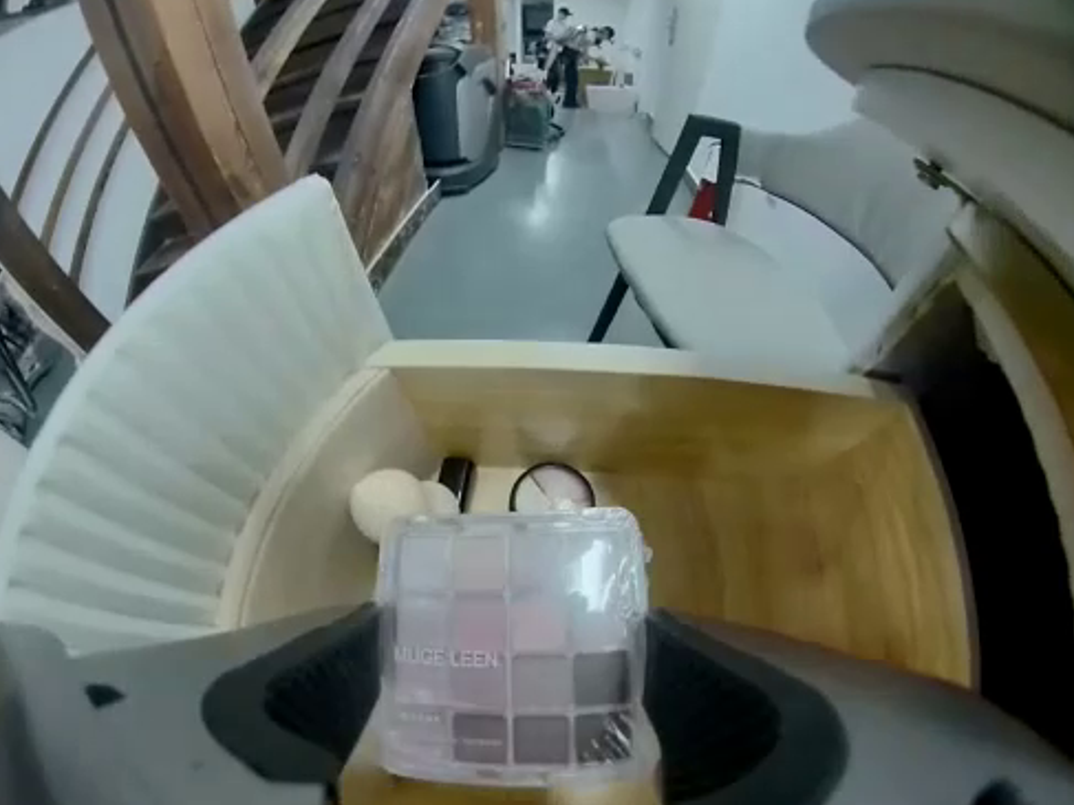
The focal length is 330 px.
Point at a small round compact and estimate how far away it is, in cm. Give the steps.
Location: (543, 488)
Opposite edges: (512, 487), (592, 487)
Size in the image = 592 - 512 = 80 px
Physical size ~ 4.7 cm
Distance = focal length * physical size / size in the image = 330 * 4.7 / 80 = 19.4 cm
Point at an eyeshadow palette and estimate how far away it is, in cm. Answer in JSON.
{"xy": [510, 618], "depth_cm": 8.5}
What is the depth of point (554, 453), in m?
0.191
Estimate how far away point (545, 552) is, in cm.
9.1
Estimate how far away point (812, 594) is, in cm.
16.2
